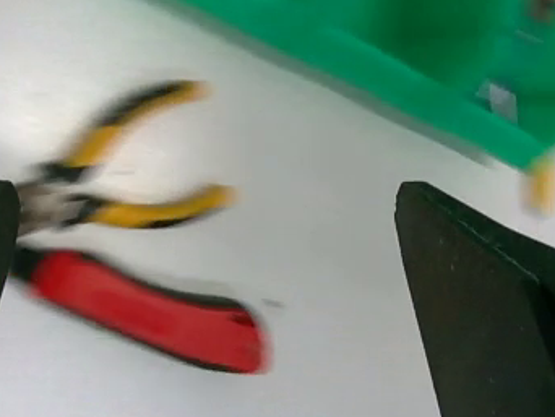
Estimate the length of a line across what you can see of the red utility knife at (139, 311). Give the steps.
Physical size ≈ 2.9 cm
Edge pixels: (131, 338), (149, 282)
Size in pixels = √((149 − 131)² + (338 − 282)²) = 59 px
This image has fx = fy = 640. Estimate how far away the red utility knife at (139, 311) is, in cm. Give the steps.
Distance = focal length × physical size ÷ size in pixels = 640 × 2.9 ÷ 59 = 31.5 cm
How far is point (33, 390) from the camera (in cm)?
31.3
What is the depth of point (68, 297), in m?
0.31
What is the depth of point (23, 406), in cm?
31.0
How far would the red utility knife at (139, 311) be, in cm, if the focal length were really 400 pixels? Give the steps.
Distance = focal length × physical size ÷ size in pixels = 400 × 2.9 ÷ 59 = 19.7 cm
